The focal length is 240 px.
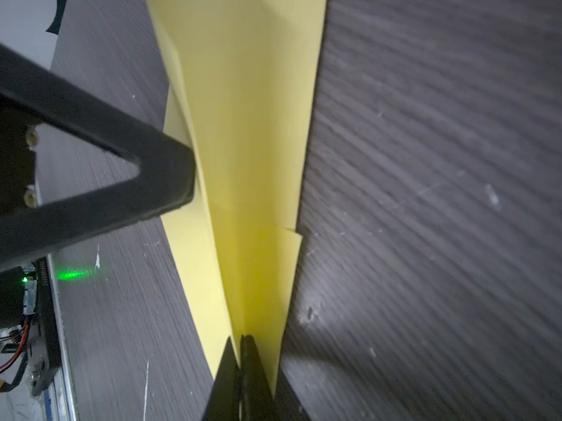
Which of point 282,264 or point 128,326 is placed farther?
point 128,326

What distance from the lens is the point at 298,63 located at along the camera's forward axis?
87 mm

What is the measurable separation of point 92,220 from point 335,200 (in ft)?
0.236

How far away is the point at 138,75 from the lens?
0.156m

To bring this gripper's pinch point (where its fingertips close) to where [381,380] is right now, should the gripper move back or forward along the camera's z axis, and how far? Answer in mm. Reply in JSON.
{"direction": "back", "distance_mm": 20}

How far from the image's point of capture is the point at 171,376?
0.386 feet

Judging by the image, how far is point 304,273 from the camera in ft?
0.282

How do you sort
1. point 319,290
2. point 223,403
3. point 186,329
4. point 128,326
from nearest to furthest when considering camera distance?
point 223,403
point 319,290
point 186,329
point 128,326

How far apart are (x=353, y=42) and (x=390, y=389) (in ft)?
0.330

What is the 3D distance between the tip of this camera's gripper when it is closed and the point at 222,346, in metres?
0.015

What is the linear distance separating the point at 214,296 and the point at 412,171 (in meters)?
0.089

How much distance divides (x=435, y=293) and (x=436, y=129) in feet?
0.134

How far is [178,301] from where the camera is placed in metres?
0.119

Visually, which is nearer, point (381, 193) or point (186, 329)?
point (381, 193)

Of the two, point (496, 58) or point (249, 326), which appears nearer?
point (496, 58)

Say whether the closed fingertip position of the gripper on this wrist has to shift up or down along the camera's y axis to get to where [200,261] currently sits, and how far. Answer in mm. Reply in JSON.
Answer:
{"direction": "up", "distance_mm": 27}

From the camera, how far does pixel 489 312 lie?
0.063m

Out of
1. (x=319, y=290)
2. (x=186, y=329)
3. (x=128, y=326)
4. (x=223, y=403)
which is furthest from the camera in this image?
(x=128, y=326)

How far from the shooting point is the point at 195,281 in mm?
113

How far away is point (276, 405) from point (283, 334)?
0.025 m

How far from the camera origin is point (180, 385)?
0.114 meters

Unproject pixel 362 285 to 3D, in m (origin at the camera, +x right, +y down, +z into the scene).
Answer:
(0.024, 0.022, 0.077)

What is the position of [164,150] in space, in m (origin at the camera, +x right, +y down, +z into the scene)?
(-0.034, -0.016, 0.063)

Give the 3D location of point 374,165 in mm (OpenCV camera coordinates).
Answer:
(28, -13, 77)

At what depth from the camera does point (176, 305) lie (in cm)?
12.0

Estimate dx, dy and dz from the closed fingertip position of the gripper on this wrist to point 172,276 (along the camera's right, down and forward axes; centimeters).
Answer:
(-4.5, -1.7, 3.0)
